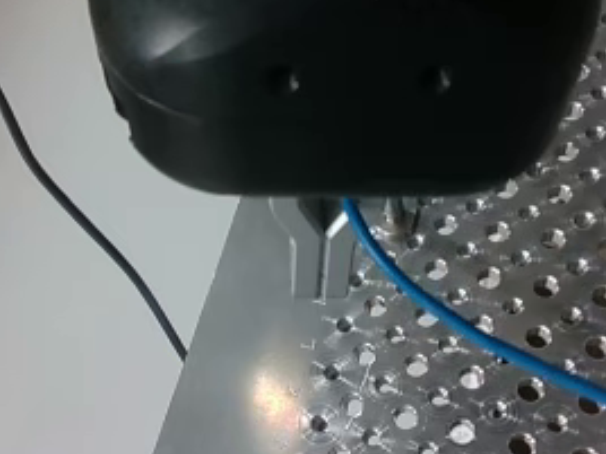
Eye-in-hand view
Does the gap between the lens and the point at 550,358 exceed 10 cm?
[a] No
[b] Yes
b
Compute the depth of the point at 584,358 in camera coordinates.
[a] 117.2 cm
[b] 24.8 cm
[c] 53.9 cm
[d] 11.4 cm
b
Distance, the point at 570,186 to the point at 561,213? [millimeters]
13 mm.
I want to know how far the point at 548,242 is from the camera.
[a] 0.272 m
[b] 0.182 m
a
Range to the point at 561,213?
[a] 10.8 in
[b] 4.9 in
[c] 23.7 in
a
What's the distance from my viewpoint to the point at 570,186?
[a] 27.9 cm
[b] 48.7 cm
a
